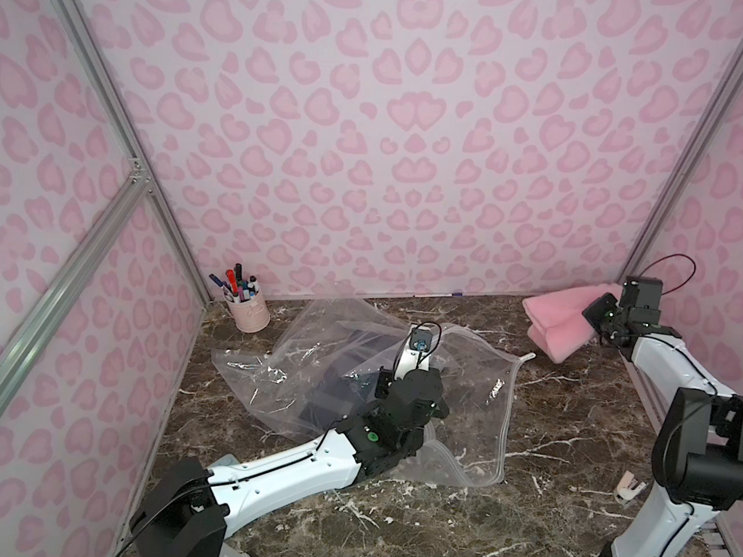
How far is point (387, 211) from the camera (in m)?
1.062
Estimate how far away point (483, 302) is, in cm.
122.4
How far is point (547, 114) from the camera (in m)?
0.899
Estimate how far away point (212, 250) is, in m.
1.152
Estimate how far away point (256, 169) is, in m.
0.982
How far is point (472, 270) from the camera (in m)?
1.215
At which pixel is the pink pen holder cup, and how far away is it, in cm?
(254, 314), 110.4 cm
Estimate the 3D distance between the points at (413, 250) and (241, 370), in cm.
53.8
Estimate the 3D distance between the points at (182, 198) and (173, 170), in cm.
7.2
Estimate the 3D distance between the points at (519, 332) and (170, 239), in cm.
93.0
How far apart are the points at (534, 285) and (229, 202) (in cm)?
85.3
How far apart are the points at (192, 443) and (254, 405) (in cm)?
16.6
